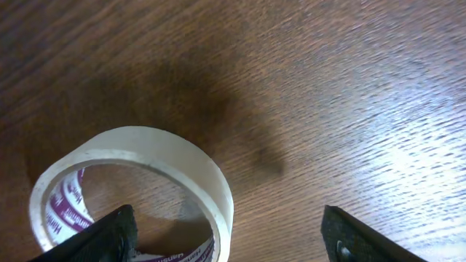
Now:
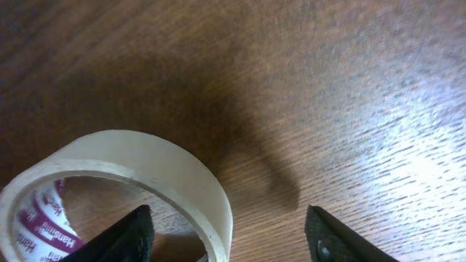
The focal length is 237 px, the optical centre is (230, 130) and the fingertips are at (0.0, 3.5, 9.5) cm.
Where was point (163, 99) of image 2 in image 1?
[174, 99]
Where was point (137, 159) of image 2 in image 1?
[153, 149]
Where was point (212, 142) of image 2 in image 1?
[215, 136]
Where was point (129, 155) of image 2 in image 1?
[146, 146]
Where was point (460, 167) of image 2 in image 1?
[428, 157]
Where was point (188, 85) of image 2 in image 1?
[196, 87]
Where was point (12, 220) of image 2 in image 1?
[45, 204]
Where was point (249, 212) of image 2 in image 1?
[247, 199]
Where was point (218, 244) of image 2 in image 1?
[221, 222]
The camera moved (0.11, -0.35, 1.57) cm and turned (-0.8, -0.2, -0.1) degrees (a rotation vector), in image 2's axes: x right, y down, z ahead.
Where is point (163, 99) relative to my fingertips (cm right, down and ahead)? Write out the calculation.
Same point in image 1: (174, 99)
Lens distortion: small
Without the rotation = (174, 99) rotated by (0.8, 0.2, 0.1) degrees = (175, 96)
Shift in x = 175 − 163 = 12 px
Pixels from centre = 175 − 230 = -55 px
Depth = (focal length × move right − pixels from centre × move ahead) / shift = (237 × 0.11 − (-55) × 1.57) / 12 = (26.07 − (-86.35)) / 12 = 112.42 / 12 = 9.4 cm
Right of the camera = (x − centre x) × depth / focal length = (163 − 230) × 9.4 / 237 = -2.7 cm
Down from the camera = (y − centre y) × depth / focal length = (99 − 130) × 9.4 / 237 = -1.2 cm
From the fingertips = (right, down, depth) − fingertips = (-2.7, -1.2, 9.4) − (0.0, 3.5, 9.5) = (-2.7, -4.7, -0.1) cm
Between the fingers? no
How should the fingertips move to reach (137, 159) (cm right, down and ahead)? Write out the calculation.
Same point in image 1: (153, 149)
Lens distortion: small
Without the rotation = (153, 149) rotated by (0.8, 0.2, 0.1) degrees = (154, 146)
Shift in x = 154 − 137 = 17 px
Pixels from centre = 154 − 230 = -76 px
Depth = (focal length × move right − pixels from centre × move ahead) / shift = (237 × 0.11 − (-76) × 1.57) / 17 = (26.07 − (-119.32)) / 17 = 145.39 / 17 = 8.6 cm
Right of the camera = (x − centre x) × depth / focal length = (137 − 230) × 8.6 / 237 = -3.4 cm
Down from the camera = (y − centre y) × depth / focal length = (159 − 130) × 8.6 / 237 = 1.1 cm
From the fingertips = (right, down, depth) − fingertips = (-3.4, 1.1, 8.6) − (0.0, 3.5, 9.5) = (-3.4, -2.4, -0.9) cm
Between the fingers? no
